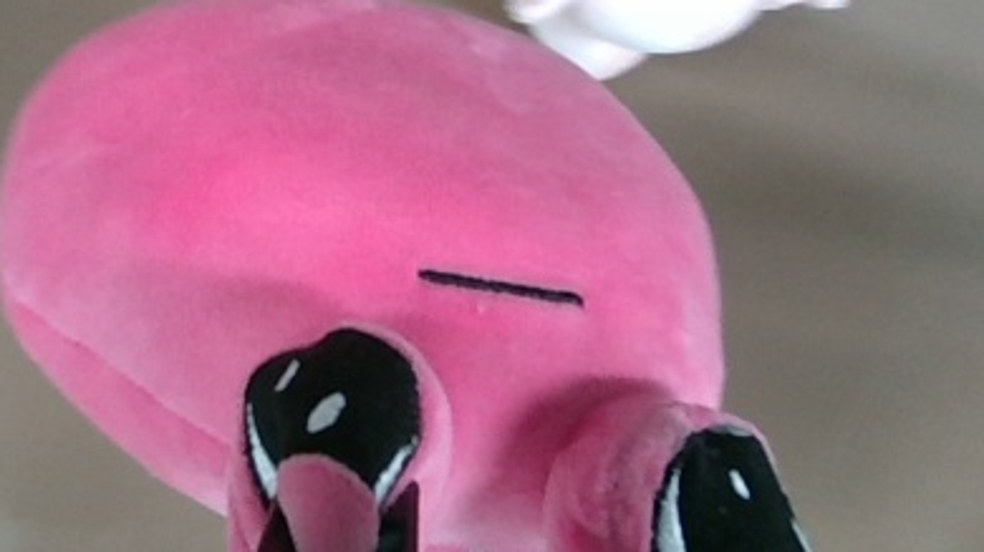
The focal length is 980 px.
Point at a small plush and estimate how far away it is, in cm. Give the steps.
Location: (339, 248)
Edge pixels: (144, 464), (712, 267)
Size in the image = sqrt((712 - 144)^2 + (464 - 267)^2) = 601 px
Actual size ≈ 12.3 cm
Depth = focal length * actual size / size in the image = 980 * 12.3 / 601 = 20.1 cm
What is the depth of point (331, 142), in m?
0.198
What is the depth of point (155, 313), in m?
0.189
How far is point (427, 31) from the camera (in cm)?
22.4
